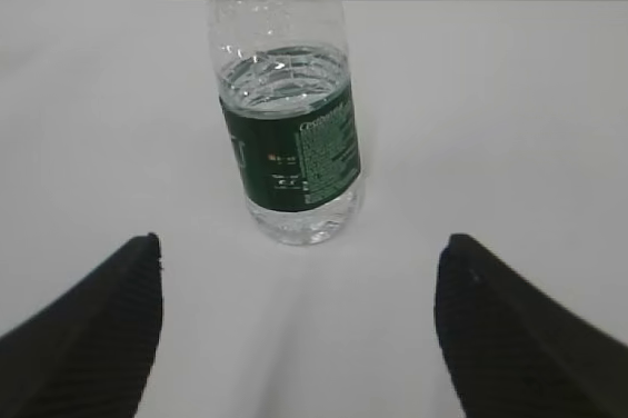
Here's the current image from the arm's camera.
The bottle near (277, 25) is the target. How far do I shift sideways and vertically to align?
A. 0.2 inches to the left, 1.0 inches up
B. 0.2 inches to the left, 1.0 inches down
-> A
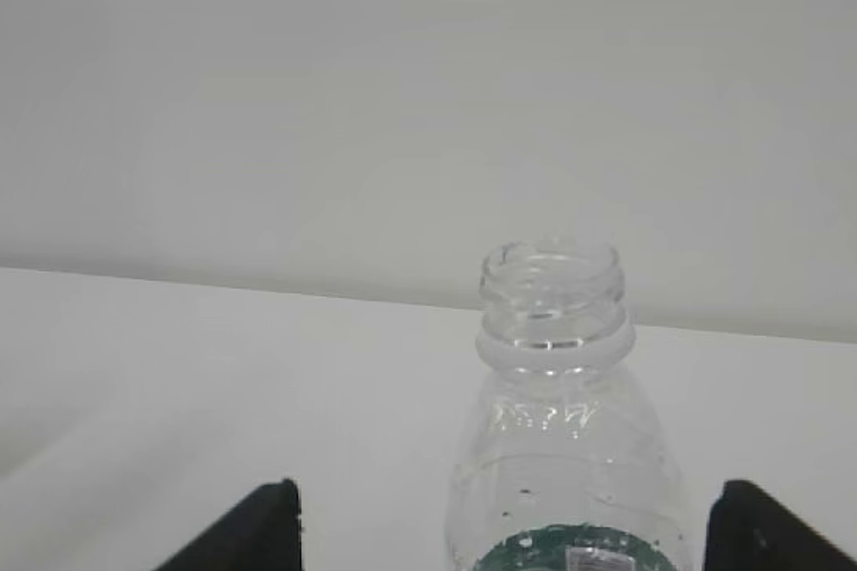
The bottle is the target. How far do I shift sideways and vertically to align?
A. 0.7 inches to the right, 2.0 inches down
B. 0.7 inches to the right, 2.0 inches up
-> A
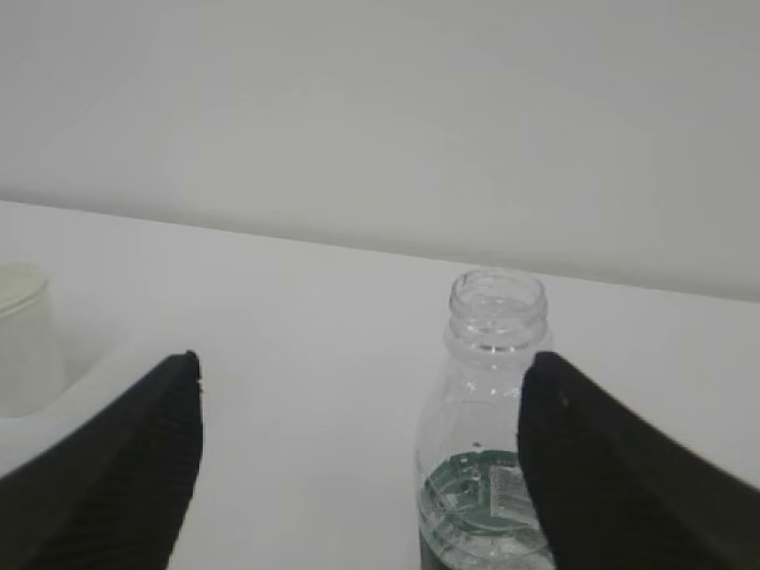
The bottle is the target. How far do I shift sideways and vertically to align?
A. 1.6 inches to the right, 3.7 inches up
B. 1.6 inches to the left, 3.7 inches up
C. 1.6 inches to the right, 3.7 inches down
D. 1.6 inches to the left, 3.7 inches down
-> C
